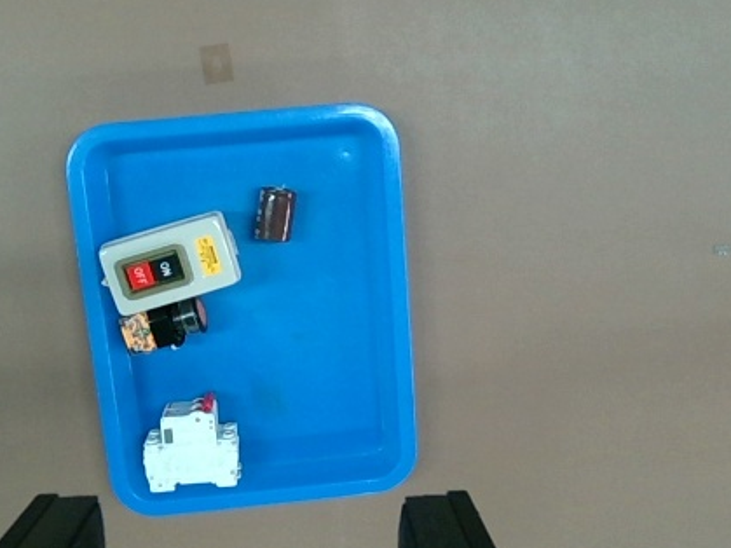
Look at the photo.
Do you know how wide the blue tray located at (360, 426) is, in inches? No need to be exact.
10 in.
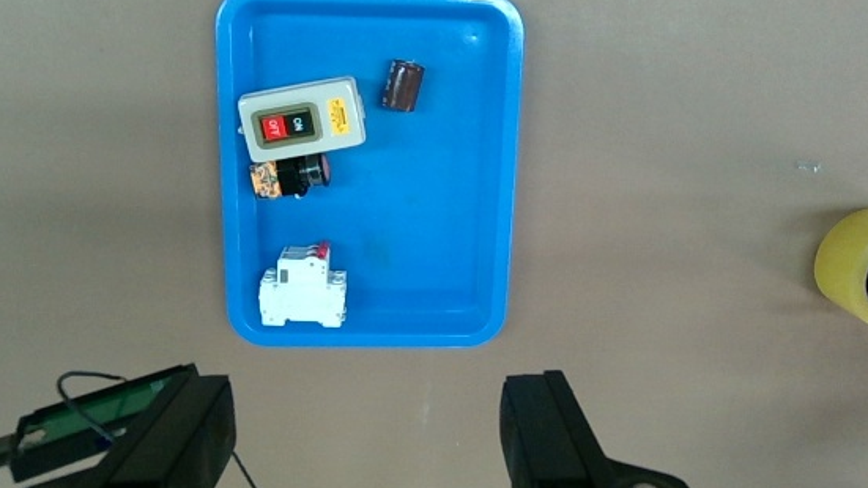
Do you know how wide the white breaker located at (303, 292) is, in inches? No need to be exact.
3 in.
